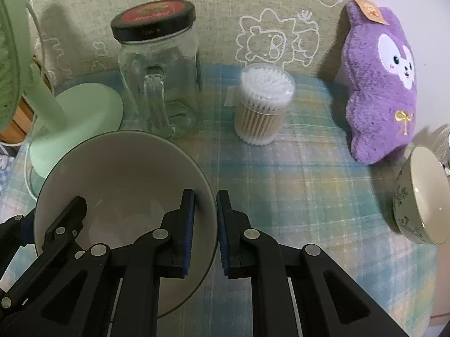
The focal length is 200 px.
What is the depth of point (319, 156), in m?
0.209
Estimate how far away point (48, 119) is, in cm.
20.4
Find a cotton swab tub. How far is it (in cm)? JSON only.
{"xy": [265, 89], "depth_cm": 17.0}
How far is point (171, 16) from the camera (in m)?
0.120
